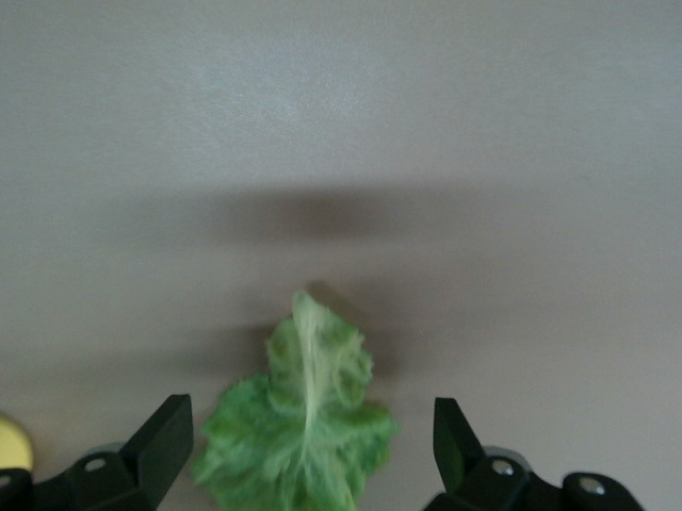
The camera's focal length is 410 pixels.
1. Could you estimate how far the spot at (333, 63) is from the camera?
About 21.3 cm
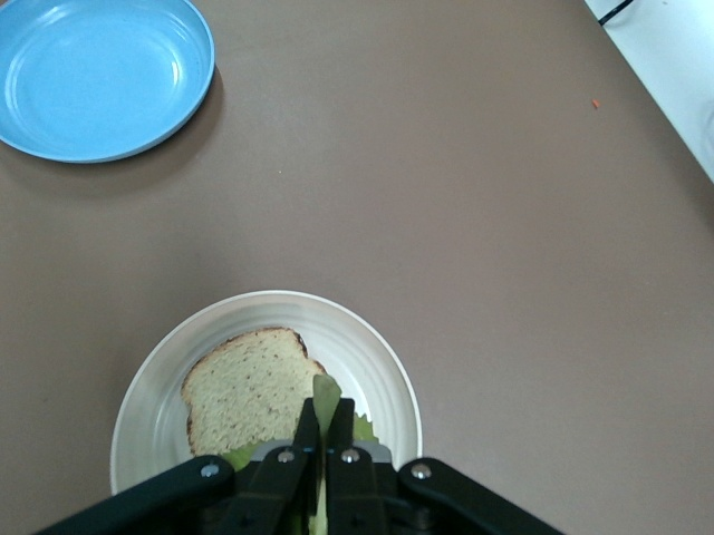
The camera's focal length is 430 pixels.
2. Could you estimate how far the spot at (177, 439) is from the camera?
About 28.8 cm
